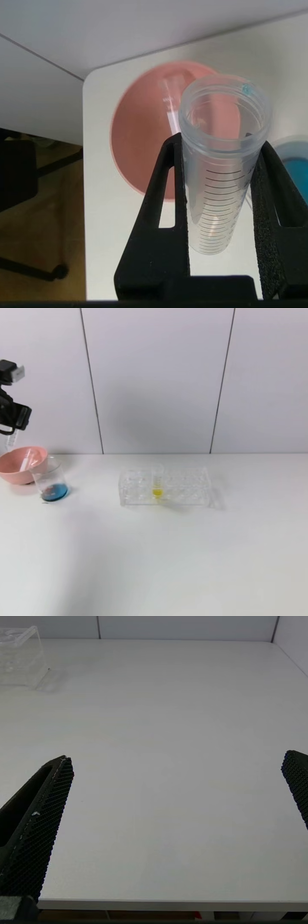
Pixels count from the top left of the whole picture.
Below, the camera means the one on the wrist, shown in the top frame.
**Question:** Give the depth of point (26, 250) relative to the camera.
a: 213.8 cm b: 148.3 cm
**Answer:** b

**Question:** how far the pink bowl at (132, 140) from point (306, 91)
a: 49.8 cm b: 32.7 cm c: 21.4 cm
**Answer:** c

**Question:** So how far away from us is the pink bowl at (132, 140) in this picture?
a: 57.9 cm b: 34.0 cm
**Answer:** b

**Question:** checking depth order, point (287, 88) or point (158, 244) nearer the camera?
a: point (287, 88) b: point (158, 244)
**Answer:** b

**Question:** What is the depth value of point (110, 18)?
a: 32.2 cm b: 58.1 cm
**Answer:** a

**Question:** How far is point (306, 91) from where the picture was taken?
a: 29.9 cm b: 58.7 cm c: 15.2 cm
**Answer:** a

**Question:** If I'm looking through this camera, how far away is point (87, 69)?
a: 62.0 cm b: 43.9 cm c: 87.5 cm d: 31.1 cm
**Answer:** b

**Question:** Tell me the distance from the camera to point (146, 137).
a: 19.8 cm b: 35.4 cm
**Answer:** b

